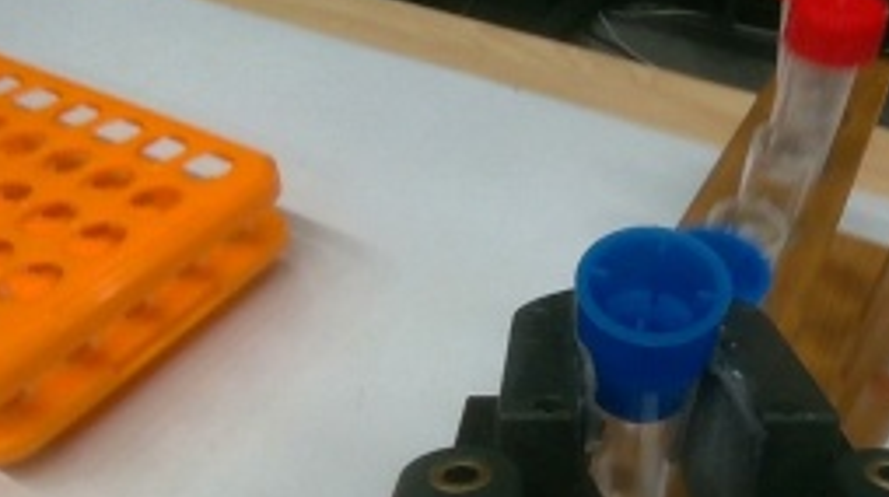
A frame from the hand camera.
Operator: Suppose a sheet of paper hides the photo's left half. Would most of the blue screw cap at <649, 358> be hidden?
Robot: no
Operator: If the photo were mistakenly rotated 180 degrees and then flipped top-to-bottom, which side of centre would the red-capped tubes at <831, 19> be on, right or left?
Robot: left
